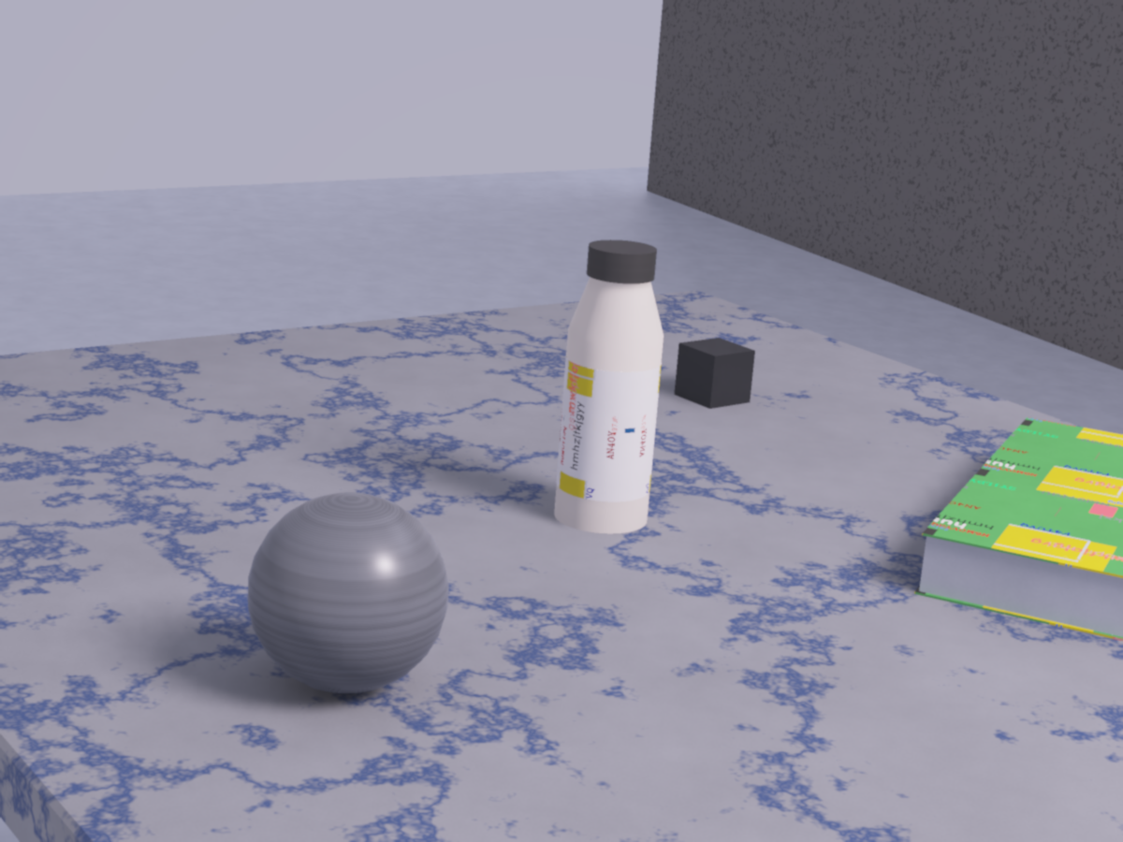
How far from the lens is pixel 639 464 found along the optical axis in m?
0.841

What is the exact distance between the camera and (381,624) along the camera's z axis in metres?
0.635

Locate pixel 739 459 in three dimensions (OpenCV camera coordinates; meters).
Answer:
(0.090, 0.020, 0.962)

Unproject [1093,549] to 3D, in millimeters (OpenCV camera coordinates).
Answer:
(221, 53, 788)

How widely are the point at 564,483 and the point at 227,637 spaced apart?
19.5 cm

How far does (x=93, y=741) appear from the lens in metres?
0.621

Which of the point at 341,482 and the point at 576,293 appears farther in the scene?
the point at 576,293

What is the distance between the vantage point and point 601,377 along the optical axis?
82.4 centimetres

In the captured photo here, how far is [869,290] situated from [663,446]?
376.3 cm

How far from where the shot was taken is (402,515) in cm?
65.7

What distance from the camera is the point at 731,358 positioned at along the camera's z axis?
104.6cm

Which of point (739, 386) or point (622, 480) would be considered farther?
point (739, 386)

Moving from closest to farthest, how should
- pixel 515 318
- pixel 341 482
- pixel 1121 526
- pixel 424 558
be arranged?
pixel 424 558
pixel 1121 526
pixel 341 482
pixel 515 318

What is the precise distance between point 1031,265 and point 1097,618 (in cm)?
365.1

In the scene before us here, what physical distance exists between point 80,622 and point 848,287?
4.076 metres

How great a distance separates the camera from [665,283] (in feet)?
14.999

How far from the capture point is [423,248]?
475.4 centimetres
